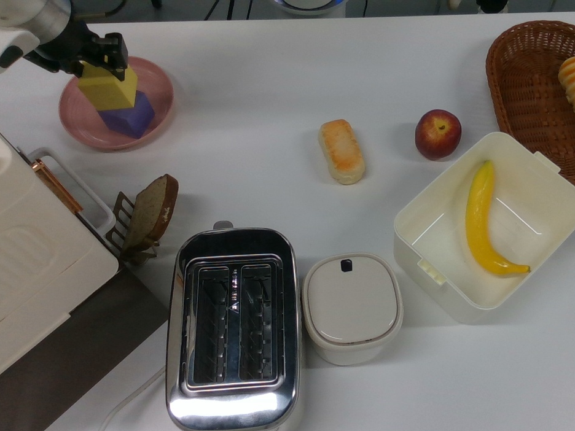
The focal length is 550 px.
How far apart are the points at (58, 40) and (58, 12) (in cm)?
4.3
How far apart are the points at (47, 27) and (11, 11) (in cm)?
4.7
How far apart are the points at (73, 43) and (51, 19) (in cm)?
6.2
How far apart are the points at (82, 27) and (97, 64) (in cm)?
7.3
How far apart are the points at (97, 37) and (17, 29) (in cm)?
12.8
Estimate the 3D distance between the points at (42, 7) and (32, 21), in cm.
2.0
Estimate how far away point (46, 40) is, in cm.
66.0
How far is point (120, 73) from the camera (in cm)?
83.2
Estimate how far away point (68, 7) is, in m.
0.67
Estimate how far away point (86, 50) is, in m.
0.75
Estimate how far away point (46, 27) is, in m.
0.64
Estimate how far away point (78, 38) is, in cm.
70.8
